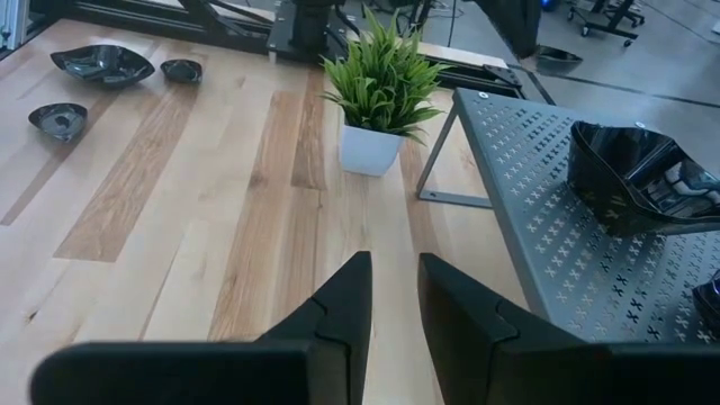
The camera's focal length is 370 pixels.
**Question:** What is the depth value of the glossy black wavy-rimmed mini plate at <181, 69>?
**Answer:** 50.5 cm

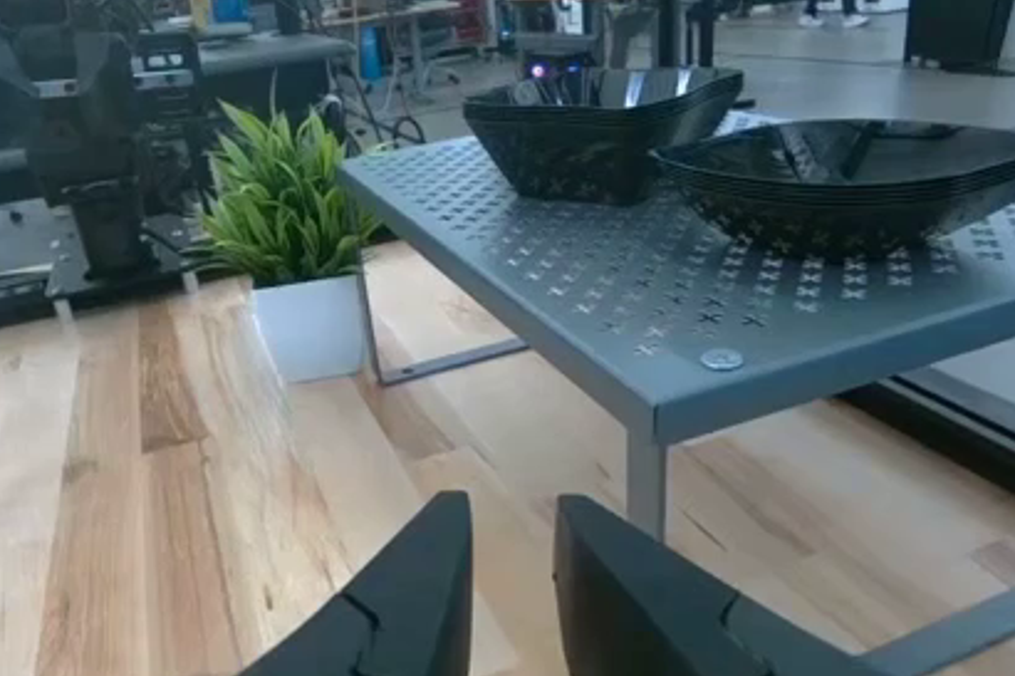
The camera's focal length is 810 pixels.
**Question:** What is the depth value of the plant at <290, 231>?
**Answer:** 47.1 cm

